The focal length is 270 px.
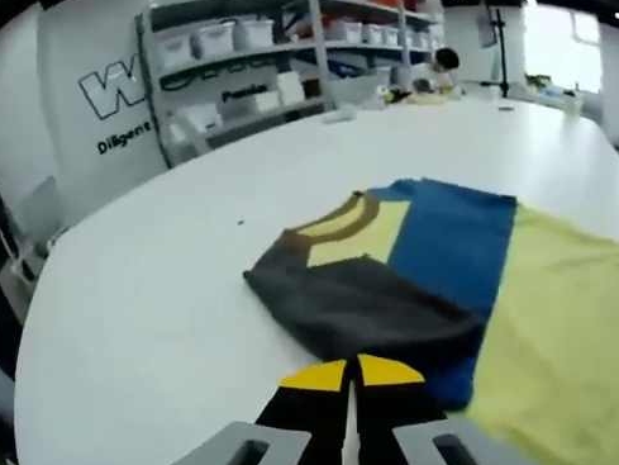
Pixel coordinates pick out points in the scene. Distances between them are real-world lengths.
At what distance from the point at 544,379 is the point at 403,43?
374.5 cm

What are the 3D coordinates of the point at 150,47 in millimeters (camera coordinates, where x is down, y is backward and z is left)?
(-1219, -1247, 1121)

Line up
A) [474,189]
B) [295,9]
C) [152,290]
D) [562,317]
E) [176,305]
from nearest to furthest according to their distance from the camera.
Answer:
[562,317]
[176,305]
[152,290]
[474,189]
[295,9]

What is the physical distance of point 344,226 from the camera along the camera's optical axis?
1.012ft

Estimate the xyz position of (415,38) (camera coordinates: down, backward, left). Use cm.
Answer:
(-284.9, -294.7, -144.5)

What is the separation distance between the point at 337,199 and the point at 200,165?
0.546m

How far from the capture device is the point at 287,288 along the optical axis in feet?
0.713

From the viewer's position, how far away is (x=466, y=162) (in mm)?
421

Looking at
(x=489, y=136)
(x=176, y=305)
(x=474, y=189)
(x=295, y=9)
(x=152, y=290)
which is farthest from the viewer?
(x=295, y=9)

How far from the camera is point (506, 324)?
15.6 centimetres

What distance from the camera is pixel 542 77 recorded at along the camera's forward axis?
2.103 meters

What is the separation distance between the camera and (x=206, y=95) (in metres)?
2.217

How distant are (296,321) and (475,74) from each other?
215.64 inches

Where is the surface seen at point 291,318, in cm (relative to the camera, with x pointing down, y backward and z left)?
(6.5, -19.6, 1.4)

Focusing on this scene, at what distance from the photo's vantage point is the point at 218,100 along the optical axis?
90.92 inches

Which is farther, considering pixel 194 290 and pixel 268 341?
pixel 194 290

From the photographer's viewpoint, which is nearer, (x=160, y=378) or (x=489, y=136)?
(x=160, y=378)

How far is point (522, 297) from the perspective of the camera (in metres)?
0.170

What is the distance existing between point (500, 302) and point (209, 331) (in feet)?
0.826

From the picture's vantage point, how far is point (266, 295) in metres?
0.225

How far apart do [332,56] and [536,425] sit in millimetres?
3717

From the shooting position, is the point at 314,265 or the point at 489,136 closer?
the point at 314,265

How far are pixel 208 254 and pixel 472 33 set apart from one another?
564.0 cm
